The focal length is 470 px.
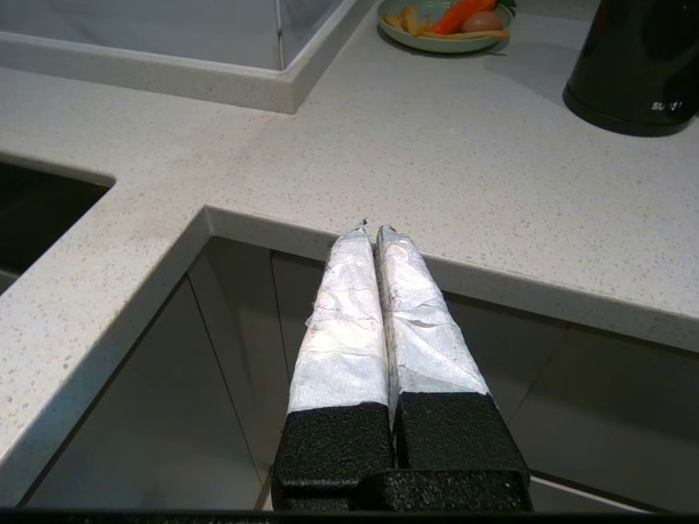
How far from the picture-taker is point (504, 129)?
1.797ft

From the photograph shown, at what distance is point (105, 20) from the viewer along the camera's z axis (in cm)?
56.1

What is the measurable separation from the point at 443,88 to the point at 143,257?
0.422 metres

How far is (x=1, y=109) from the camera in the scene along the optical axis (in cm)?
57.0

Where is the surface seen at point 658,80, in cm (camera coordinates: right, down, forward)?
(32.0, -18.9, 50.7)

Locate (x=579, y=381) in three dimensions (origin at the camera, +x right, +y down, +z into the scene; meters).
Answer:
(0.237, 0.124, 0.500)

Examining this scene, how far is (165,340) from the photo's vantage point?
1.556ft

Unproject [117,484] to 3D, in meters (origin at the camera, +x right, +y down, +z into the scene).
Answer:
(-0.219, 0.210, 0.435)

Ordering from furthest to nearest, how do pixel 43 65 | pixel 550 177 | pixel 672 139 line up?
pixel 43 65 → pixel 672 139 → pixel 550 177

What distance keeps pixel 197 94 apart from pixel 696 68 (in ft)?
1.792

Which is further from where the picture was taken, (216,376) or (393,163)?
(216,376)

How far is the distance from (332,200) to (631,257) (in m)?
0.266

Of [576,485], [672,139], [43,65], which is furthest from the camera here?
[576,485]

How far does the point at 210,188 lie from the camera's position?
46.9cm

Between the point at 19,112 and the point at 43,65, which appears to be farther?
the point at 43,65

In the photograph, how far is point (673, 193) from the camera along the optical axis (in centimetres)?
47.5

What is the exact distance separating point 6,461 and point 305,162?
1.167 feet

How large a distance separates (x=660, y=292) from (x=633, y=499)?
0.419 meters

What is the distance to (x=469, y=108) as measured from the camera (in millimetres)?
578

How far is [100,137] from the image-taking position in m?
0.529

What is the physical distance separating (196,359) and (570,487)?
1.822 ft

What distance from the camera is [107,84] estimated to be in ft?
2.007

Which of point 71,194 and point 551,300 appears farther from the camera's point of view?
point 71,194
